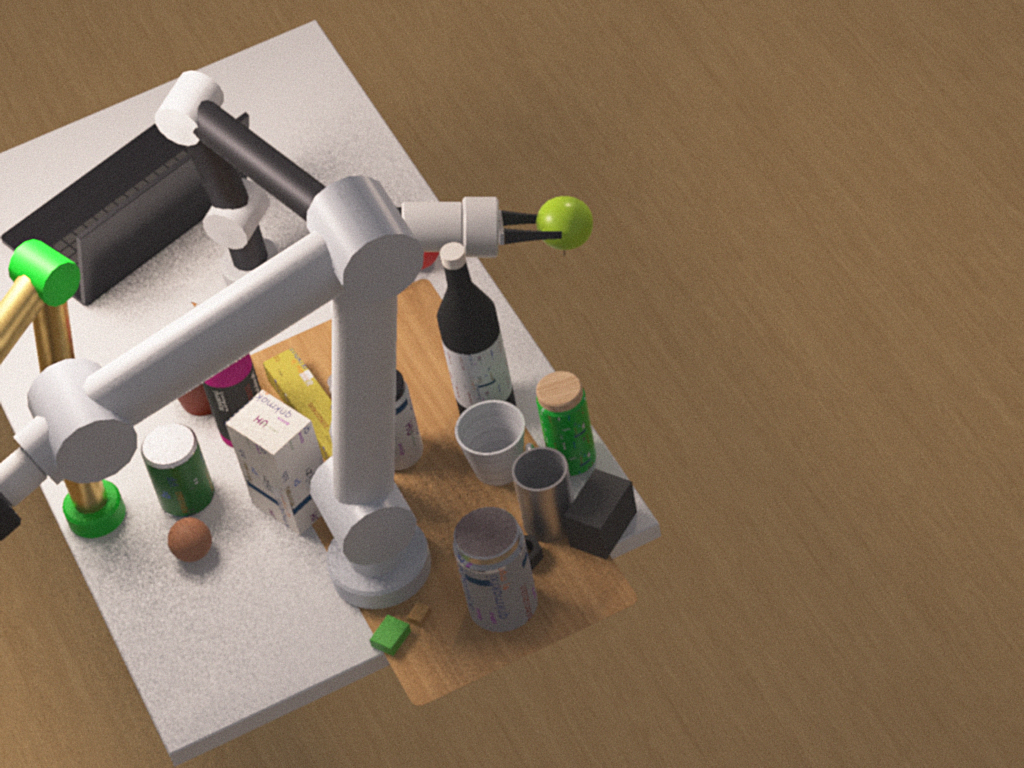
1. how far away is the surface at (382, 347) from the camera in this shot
about 3.18 meters
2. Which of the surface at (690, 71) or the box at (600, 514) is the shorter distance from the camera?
the box at (600, 514)
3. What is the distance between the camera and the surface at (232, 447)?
about 3.67 meters
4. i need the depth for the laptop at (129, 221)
about 3.78 meters
